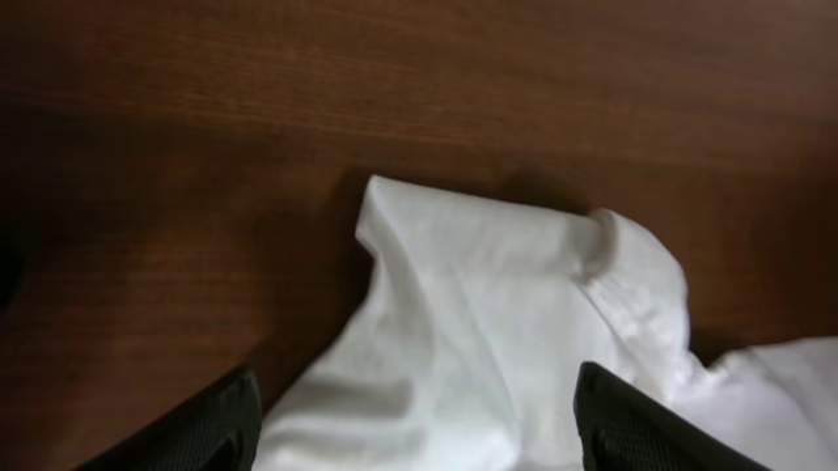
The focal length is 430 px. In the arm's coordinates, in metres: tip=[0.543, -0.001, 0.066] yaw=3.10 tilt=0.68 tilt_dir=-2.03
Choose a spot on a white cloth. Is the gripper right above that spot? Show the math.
White cloth: at (521, 289)
Spot straight below the gripper: (363, 353)
Offset right in the image ≈ 0.061 m
Offset up in the image ≈ 0.024 m
Image right, in the arm's axes = (cos(yaw), sin(yaw)) = (cos(3.10), sin(3.10)) = (-0.999, 0.042)
Image up, in the arm's axes = (-sin(yaw), cos(yaw)) = (-0.042, -0.999)
Move = offset right × image right + offset up × image up = 0.061 × (-0.999, 0.042) + 0.024 × (-0.042, -0.999) = (-0.062, -0.021) m
New position = tip + move = (0.543, -0.001) + (-0.062, -0.021) = (0.481, -0.022) m
Length of the move = √((-0.062)² + (-0.021)²) = 0.065 m
Lined up (within 0.02 m)? 0.065 ≥ 0.02, so no
